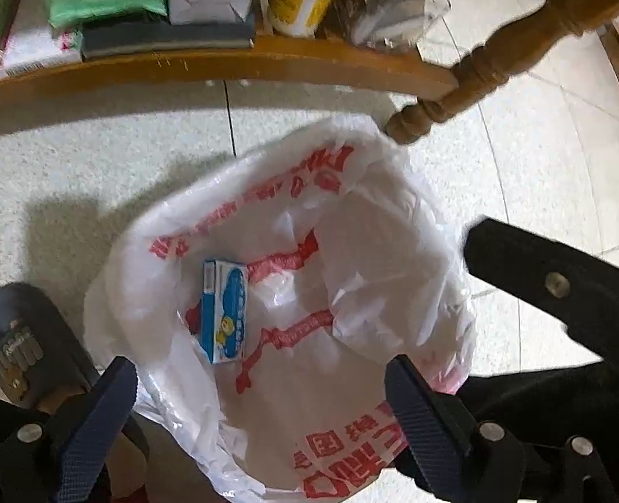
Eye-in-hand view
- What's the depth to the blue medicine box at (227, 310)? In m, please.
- 0.370 meters.
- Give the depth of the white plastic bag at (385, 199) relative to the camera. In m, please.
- 0.265 meters.
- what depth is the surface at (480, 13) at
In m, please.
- 0.700 meters.
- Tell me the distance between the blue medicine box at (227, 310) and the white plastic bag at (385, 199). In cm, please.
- 20.7 centimeters.
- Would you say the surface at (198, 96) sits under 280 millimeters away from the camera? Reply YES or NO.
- NO.
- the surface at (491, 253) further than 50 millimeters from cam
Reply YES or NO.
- YES.
